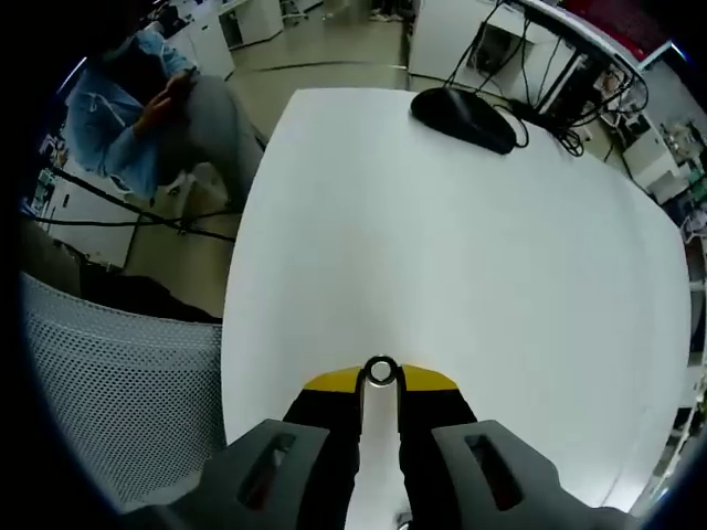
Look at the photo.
> I'd like the distance from the camera to the dark mouse at pixel (464, 118). In inches, please. No need to be exact.
7 in
> I'd like the distance from the camera to the washer at pixel (379, 371). In inches, please. No need to be exact.
5 in
> I'd like the distance from the camera to the white table at pixel (442, 243). In inches, please. No need to be exact.
7 in
> I'd like the distance from the camera to the point at (561, 350). In inches, please. No need to be exact.
6 in
> I'd like the distance from the camera to the point at (244, 285). In inches, please. No need to be exact.
6 in
> I'd like the distance from the camera to the point at (341, 82). In inches, please. No need to be exact.
57 in
> Checking: how far is the point at (341, 82) from the dark mouse at pixel (464, 118) in inches? No need to be exact.
74 in
> Could you tell me how far apart the washer at pixel (379, 371) and the white table at pixel (442, 243) really are in inches? No need to be exact.
4 in
